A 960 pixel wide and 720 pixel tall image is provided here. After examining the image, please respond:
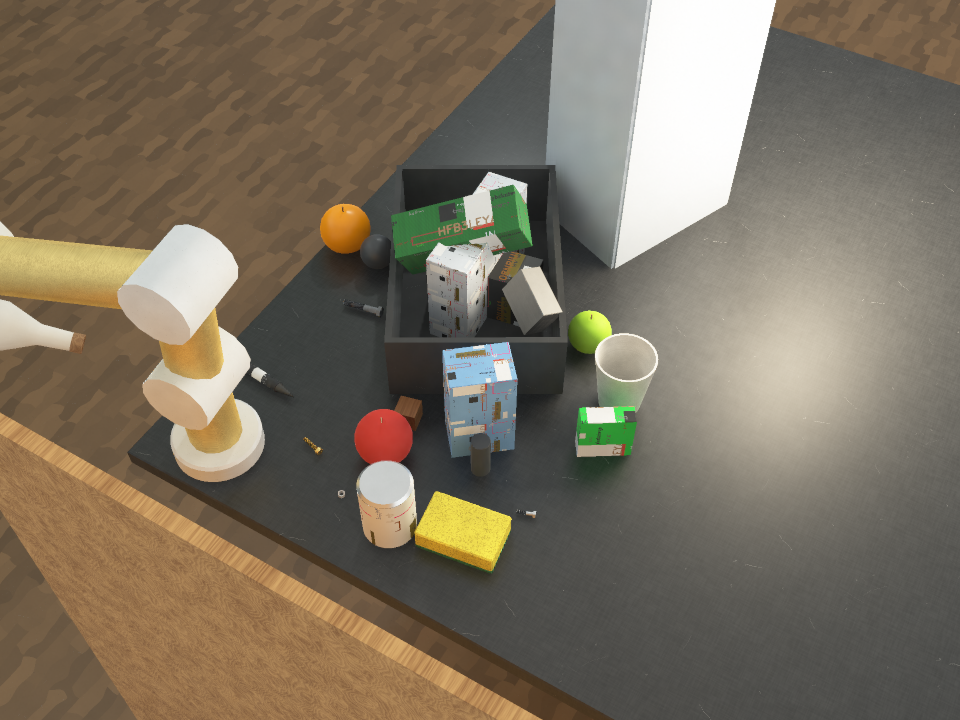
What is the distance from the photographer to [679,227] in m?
1.843

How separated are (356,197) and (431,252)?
1.743 metres

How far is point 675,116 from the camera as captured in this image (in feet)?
5.304

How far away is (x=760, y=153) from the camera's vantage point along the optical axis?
1.980 metres

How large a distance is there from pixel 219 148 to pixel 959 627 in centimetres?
267.1

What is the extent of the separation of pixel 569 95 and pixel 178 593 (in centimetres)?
92.6

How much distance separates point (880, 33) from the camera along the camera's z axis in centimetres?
380.1

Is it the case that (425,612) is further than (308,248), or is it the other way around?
(308,248)

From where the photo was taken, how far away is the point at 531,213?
1849mm

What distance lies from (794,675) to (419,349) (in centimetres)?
65.9

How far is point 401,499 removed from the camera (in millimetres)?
1387

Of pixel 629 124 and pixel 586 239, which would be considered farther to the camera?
pixel 586 239

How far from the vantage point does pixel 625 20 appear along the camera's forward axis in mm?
1463

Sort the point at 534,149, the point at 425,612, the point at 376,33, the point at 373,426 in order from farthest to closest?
the point at 376,33 > the point at 534,149 > the point at 373,426 > the point at 425,612

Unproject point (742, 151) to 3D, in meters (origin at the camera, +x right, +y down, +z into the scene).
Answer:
(0.480, -0.381, 1.983)

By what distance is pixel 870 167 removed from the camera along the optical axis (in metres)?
1.956

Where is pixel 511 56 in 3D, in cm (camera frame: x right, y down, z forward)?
(6.3, -60.5, 216.5)
